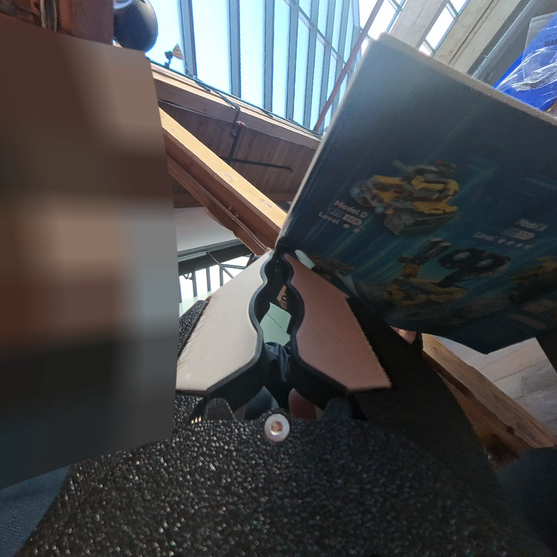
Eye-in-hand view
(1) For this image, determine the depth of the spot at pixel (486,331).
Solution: Roughly 15.4 cm.
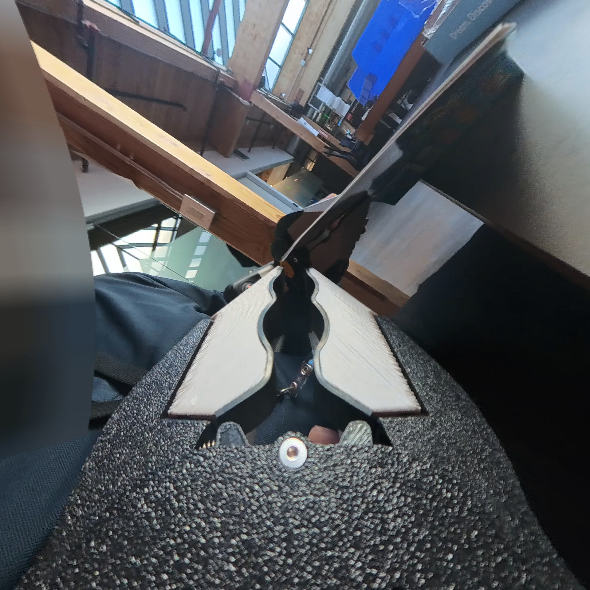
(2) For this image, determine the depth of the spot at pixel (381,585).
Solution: Roughly 3.7 cm.
